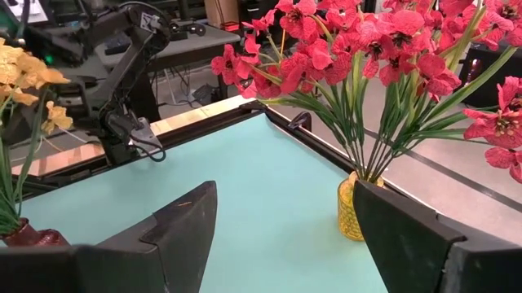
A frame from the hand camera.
Distance and direction, both horizontal and vertical, from the gripper's aim to the yellow vase at column 347, row 218 in m? Roughly is fine.

Right: 0.11 meters, then down: 0.18 meters

If the end effector should aim straight at the red vase at column 26, row 237, what in-plane move is needed in m? Roughly is fine.

Left: 0.30 meters, then down: 0.16 meters

If we only count the gripper's forward direction, how far is the yellow vase at column 347, row 218 from the fingertips in m? Roughly is fine.

0.23 meters

